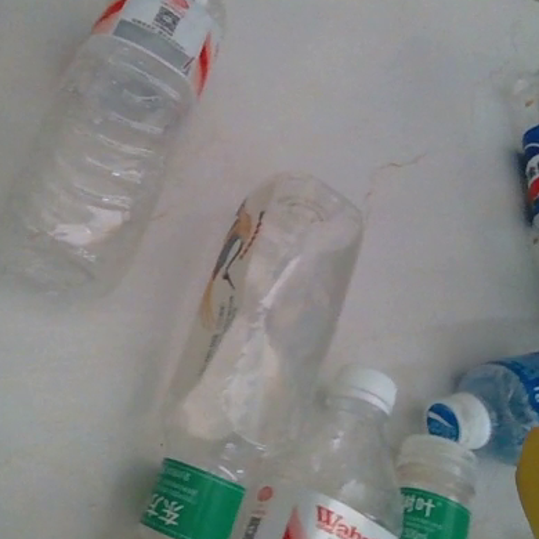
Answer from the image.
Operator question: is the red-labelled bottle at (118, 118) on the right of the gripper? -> No
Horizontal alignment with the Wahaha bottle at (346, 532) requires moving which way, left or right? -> Right
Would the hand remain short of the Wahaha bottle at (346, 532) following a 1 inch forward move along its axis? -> Yes
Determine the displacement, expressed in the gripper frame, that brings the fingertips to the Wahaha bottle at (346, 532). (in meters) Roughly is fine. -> 0.04 meters to the right, 0.13 meters down, 0.08 meters forward
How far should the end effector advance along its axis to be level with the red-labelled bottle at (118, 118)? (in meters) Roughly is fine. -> 0.17 meters
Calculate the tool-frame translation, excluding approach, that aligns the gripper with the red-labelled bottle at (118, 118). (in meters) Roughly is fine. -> 0.05 meters to the left, 0.02 meters up
